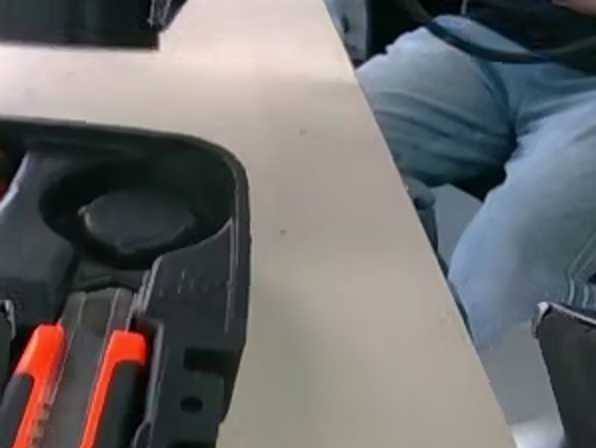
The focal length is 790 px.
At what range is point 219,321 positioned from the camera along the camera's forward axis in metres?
0.186

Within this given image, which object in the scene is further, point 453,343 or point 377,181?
point 377,181

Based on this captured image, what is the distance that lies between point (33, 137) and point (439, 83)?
800mm

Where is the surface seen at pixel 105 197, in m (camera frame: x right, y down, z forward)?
(-0.061, -0.008, 0.248)

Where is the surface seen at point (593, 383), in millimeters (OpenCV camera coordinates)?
(34, 18, 93)

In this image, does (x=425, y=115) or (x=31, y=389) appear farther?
(x=425, y=115)

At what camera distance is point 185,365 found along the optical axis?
17.5 centimetres

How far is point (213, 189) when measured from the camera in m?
0.246

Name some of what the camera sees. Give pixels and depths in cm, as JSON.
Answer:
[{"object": "person", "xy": [575, 107], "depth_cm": 94.6}]

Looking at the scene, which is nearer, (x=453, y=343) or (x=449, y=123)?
(x=453, y=343)

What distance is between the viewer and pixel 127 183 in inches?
10.01

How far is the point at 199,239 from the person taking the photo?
0.234 metres

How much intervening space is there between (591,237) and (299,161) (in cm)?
62.7

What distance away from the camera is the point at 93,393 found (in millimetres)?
172

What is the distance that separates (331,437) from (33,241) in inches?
3.79

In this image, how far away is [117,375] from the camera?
173 millimetres

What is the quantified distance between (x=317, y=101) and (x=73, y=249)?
16.8 centimetres

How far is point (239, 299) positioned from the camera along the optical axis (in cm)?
19.2
